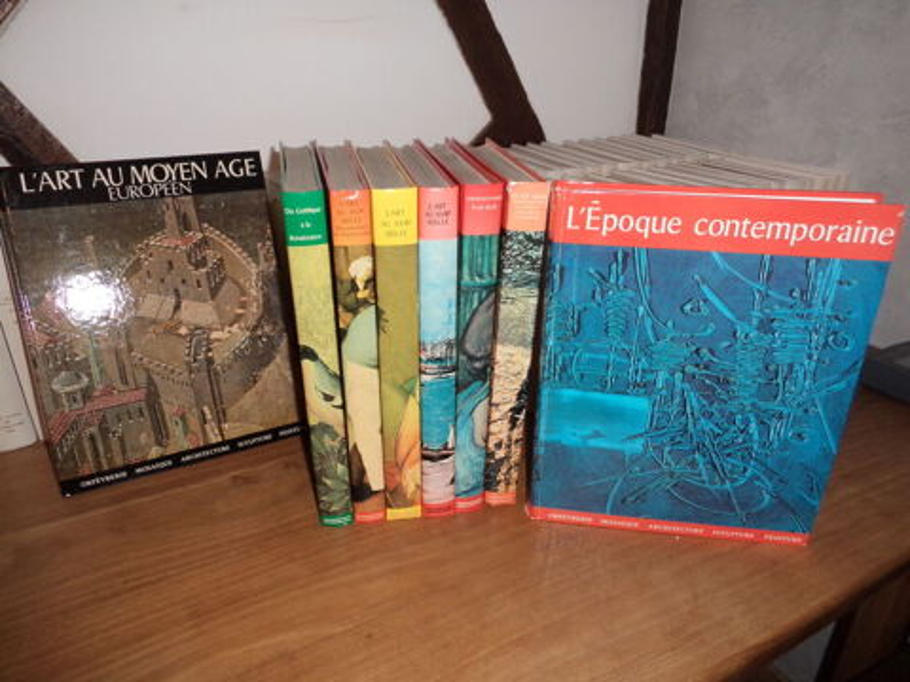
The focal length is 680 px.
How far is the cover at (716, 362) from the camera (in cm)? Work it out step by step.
Opposite edges: (537, 355), (865, 355)
True size ≈ 26.9 cm
Size in pixels = 865 − 537 = 328 px
Depth = focal length × true size / size in pixels = 680 × 26.9 / 328 = 55.8 cm
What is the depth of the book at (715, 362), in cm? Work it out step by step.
Opposite edges: (537, 362), (864, 362)
True size ≈ 26.8 cm
Size in pixels = 864 − 537 = 327 px
Depth = focal length × true size / size in pixels = 680 × 26.8 / 327 = 55.7 cm
